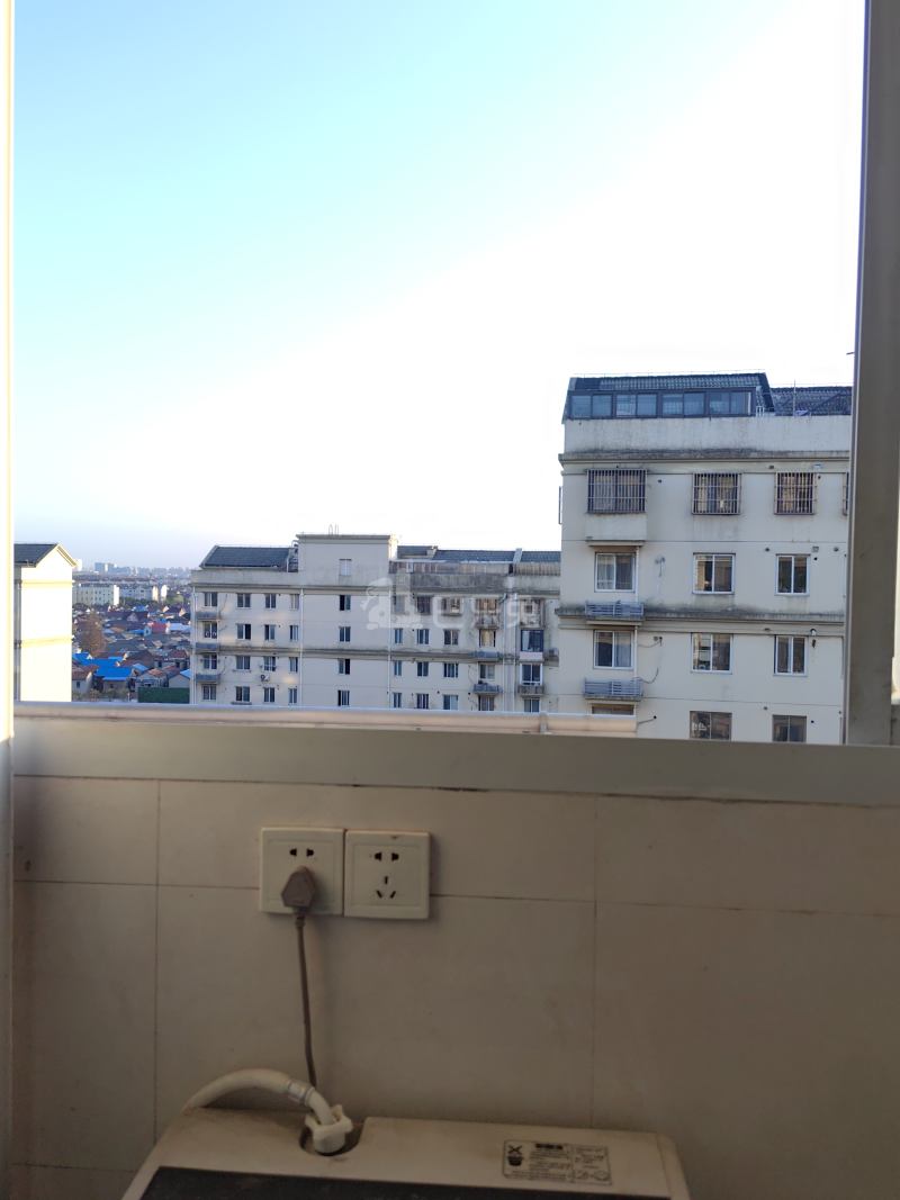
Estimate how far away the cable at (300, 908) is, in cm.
93.6
